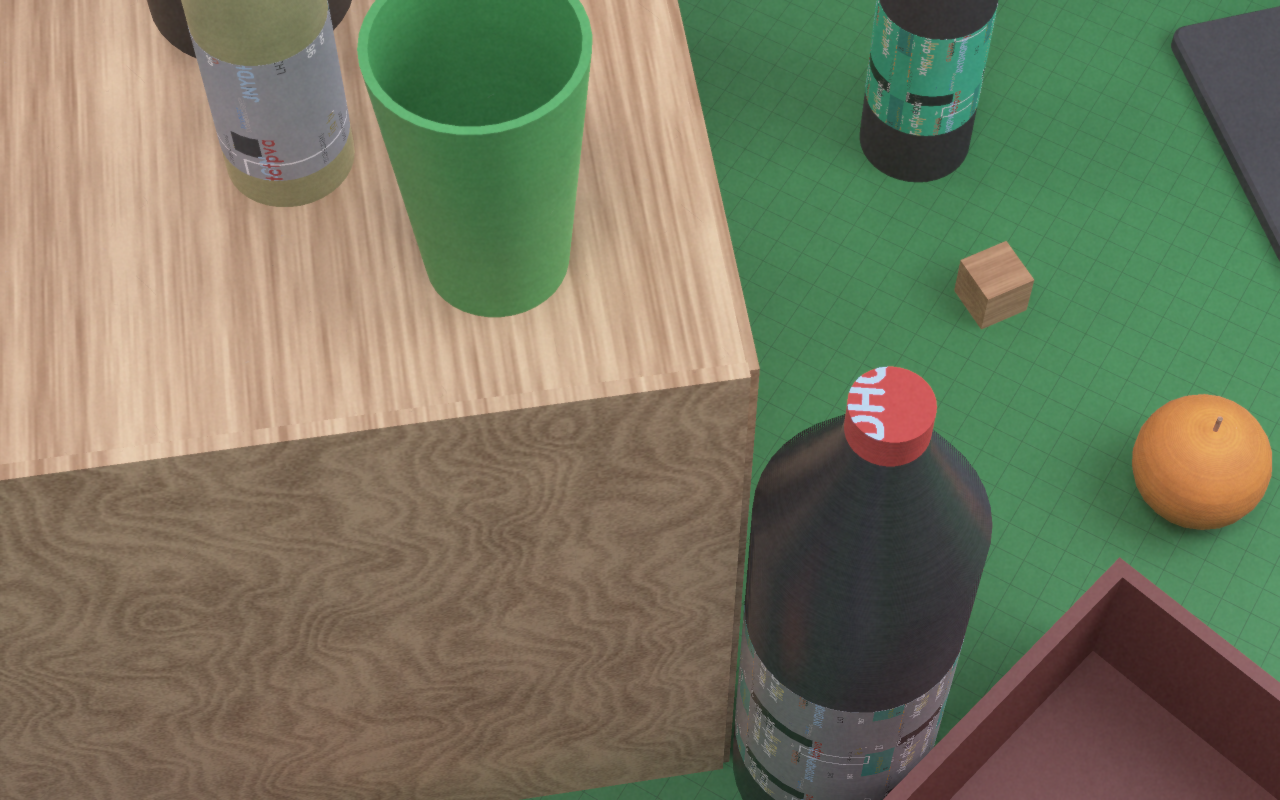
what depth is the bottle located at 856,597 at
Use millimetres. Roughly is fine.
Around 771 mm.
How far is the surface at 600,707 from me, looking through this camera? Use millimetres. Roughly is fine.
Around 915 mm.
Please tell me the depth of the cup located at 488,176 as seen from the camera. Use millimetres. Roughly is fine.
Around 646 mm.
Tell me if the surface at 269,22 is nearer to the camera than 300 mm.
No.
